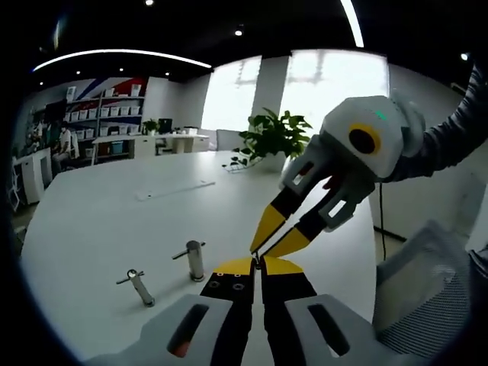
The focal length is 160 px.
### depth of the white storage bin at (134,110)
About 3.398 m.

